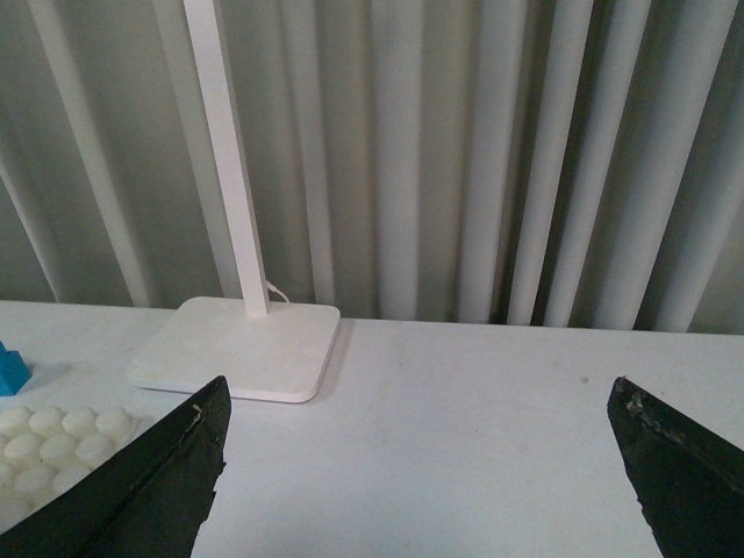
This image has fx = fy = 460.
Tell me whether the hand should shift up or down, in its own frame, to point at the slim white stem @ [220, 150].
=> Go down.
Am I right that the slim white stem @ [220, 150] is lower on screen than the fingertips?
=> No.
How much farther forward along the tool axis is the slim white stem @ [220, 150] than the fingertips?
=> I'd say 0.37 m.
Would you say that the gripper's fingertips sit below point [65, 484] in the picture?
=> No.
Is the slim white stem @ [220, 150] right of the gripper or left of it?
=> Left.
